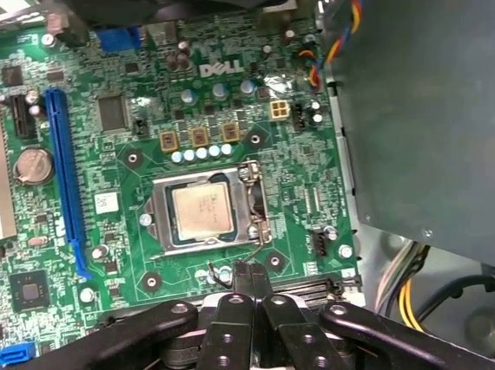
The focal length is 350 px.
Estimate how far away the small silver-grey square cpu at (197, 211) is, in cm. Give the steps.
Real size ~ 3.3 cm
Edge pixels: (175, 215), (230, 207)
Size in the image = sqrt((230 - 175)**2 + (215 - 207)**2) = 56 px
Distance = focal length * real size / size in the image = 350 * 3.3 / 56 = 20.6 cm
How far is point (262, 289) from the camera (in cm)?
13.5
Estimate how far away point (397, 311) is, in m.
0.215
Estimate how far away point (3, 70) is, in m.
0.206
